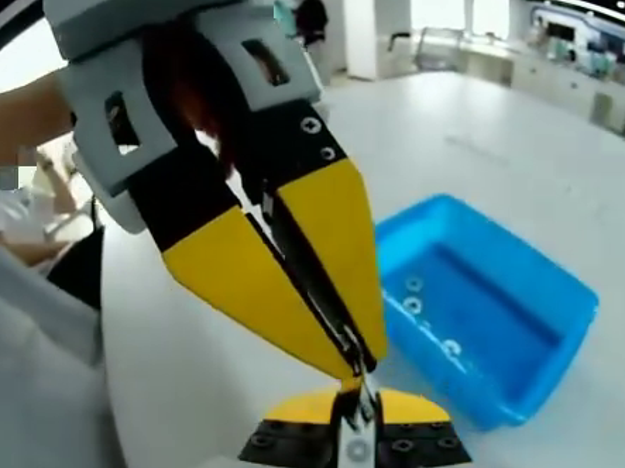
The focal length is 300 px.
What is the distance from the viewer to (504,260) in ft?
0.69

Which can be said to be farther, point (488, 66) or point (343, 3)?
point (343, 3)

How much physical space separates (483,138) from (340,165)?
1.665 feet

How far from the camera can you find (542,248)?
24.8 centimetres

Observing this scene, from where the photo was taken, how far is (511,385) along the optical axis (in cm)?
15.7

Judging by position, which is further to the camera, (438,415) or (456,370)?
(456,370)

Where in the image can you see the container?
(543, 370)

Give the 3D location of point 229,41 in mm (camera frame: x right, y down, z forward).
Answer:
(-28, -60, 78)

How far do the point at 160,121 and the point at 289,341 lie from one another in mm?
68

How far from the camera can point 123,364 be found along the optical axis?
0.22 m

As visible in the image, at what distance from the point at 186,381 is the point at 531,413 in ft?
0.78

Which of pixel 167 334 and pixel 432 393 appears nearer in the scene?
pixel 432 393

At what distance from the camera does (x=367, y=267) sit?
0.07 m

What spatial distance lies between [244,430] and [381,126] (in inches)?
20.60

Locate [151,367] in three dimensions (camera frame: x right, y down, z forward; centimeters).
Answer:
(-14.5, 11.3, 21.6)

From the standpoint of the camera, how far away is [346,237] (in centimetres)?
7.5

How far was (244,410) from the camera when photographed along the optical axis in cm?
18.3

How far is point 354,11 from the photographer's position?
307.8 cm
